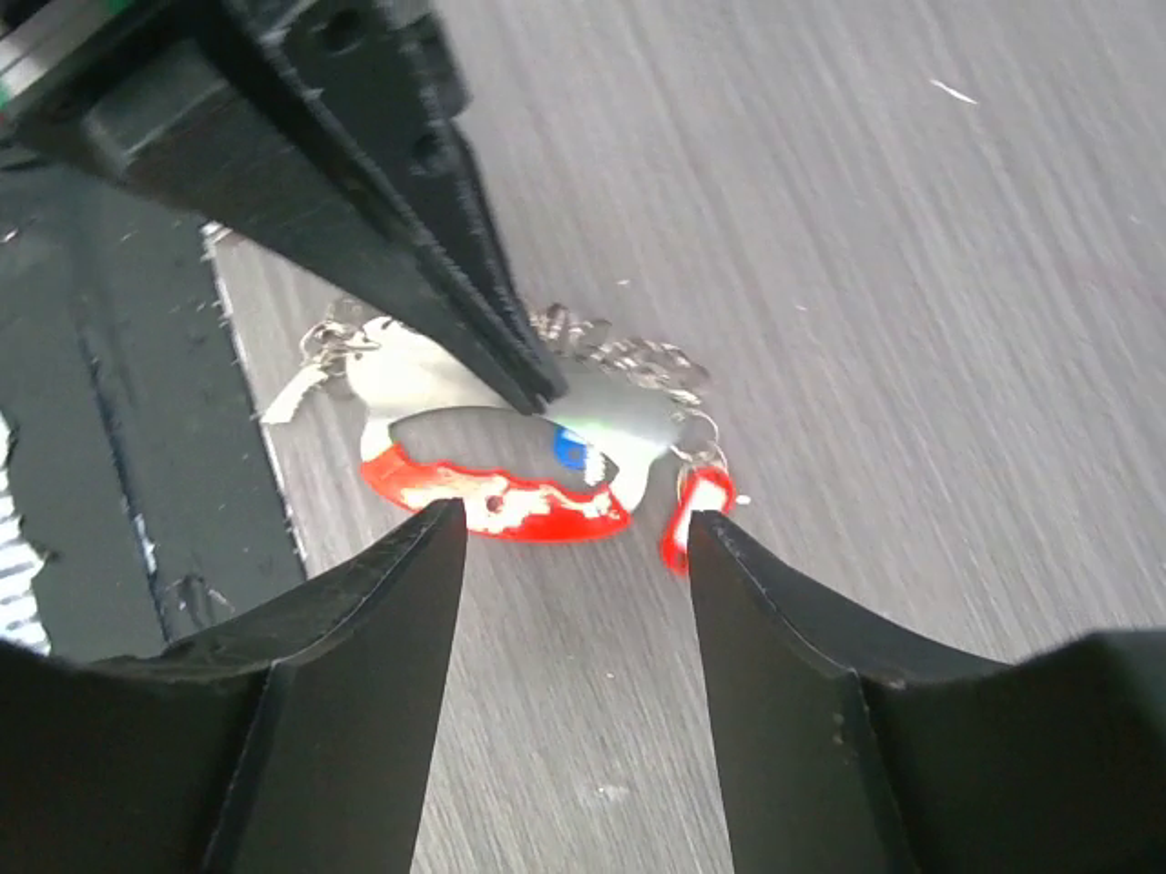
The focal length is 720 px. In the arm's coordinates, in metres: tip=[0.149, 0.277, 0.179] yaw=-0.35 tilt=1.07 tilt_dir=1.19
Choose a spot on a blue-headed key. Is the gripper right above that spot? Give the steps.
Blue-headed key: pixel (567, 452)
Where the gripper would land: (551, 549)
Gap right in the image ≈ 0.006 m
Gap up in the image ≈ 0.042 m
Image right, in the arm's axes = (cos(yaw), sin(yaw)) = (cos(-0.35), sin(-0.35)) = (0.939, -0.343)
Image up, in the arm's axes = (-sin(yaw), cos(yaw)) = (0.343, 0.939)
Move = gap right × image right + gap up × image up = 0.006 × (0.939, -0.343) + 0.042 × (0.343, 0.939) = (0.020, 0.037) m
Goal = tip + move = (0.149, 0.277) + (0.020, 0.037) = (0.169, 0.314) m
Length of the move = √(0.020² + 0.037²) = 0.042 m
Lined up (within 0.02 m)? 0.042 ≥ 0.02, so no
